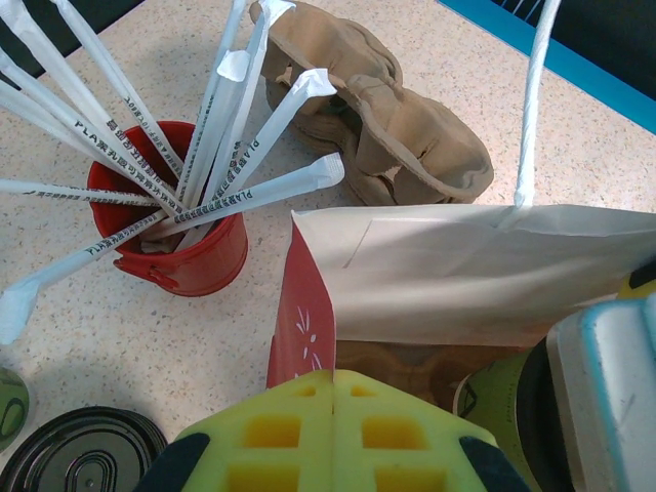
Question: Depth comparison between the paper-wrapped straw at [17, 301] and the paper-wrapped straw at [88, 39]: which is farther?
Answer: paper-wrapped straw at [88, 39]

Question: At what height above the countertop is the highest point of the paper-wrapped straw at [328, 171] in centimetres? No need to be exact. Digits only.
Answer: 18

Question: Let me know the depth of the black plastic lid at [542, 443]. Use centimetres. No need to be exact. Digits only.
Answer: 15

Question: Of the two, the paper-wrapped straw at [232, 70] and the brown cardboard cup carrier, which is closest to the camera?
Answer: paper-wrapped straw

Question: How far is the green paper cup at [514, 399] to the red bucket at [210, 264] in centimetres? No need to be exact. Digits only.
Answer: 20

